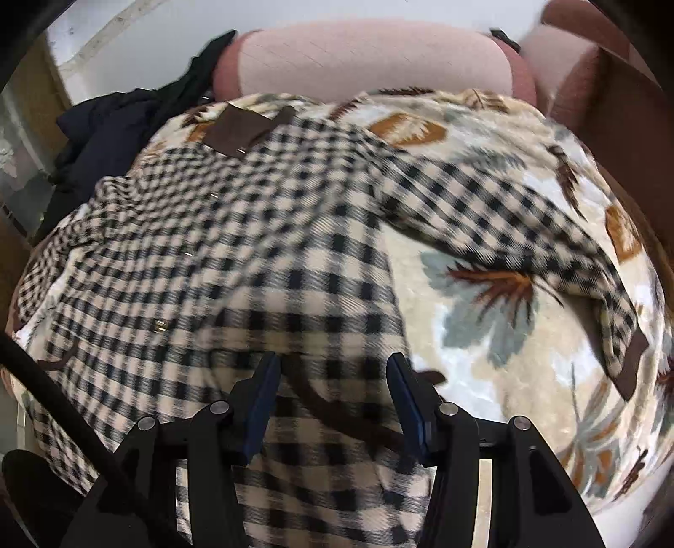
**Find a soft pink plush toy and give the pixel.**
Soft pink plush toy not found.

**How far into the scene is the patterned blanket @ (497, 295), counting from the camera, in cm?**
19.0cm.

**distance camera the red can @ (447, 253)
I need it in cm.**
Not in frame.

